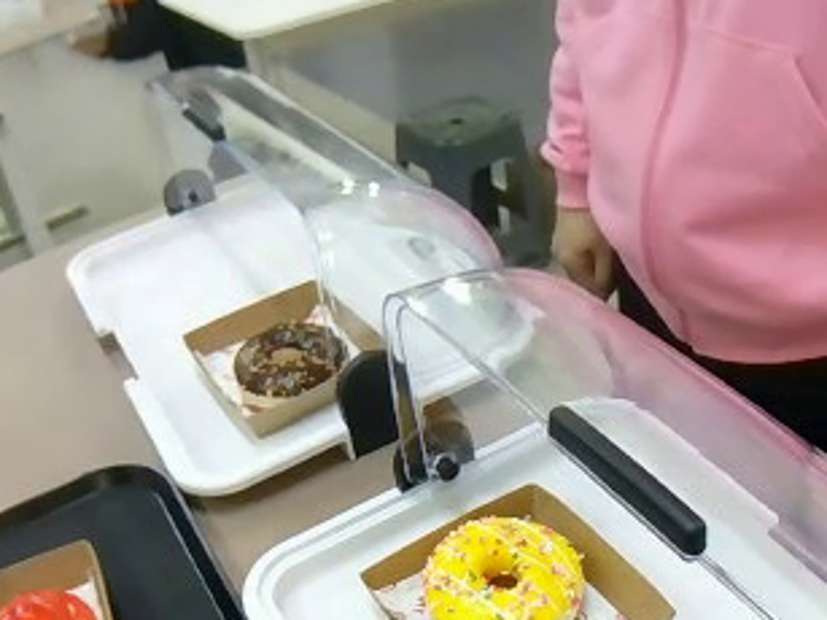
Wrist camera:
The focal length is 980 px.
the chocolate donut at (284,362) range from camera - 742 mm.
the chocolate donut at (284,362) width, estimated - 88 mm.
